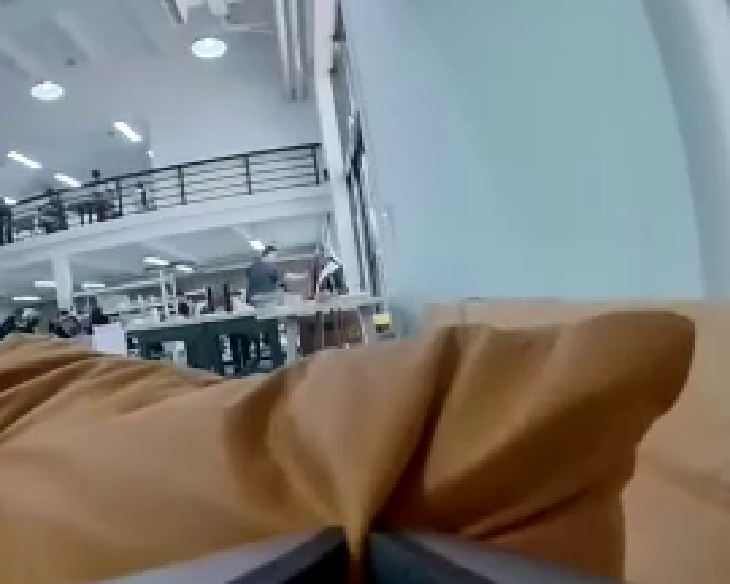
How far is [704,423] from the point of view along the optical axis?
0.418 metres

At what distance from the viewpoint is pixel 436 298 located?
5.757 ft

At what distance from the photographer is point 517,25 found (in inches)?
31.43

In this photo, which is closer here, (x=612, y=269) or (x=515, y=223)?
(x=612, y=269)

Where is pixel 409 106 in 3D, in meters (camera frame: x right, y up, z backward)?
(0.197, 0.816, -1.715)

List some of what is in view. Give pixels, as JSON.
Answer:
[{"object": "pillow", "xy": [214, 442]}]

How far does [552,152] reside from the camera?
2.562ft

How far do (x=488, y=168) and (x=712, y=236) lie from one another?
2.285 feet

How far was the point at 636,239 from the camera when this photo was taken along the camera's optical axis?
1.931 feet

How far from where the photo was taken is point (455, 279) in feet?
4.851

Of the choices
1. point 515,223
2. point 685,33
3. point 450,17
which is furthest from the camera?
point 450,17

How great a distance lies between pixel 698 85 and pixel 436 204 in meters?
1.133

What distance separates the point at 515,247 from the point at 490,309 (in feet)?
0.581

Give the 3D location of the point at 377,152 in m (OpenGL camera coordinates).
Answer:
(0.079, 0.884, -2.522)

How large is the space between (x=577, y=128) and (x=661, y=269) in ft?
1.020

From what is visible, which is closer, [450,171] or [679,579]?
[679,579]

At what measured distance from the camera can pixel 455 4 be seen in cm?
106.6

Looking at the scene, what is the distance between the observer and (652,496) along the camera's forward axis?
50.3 centimetres
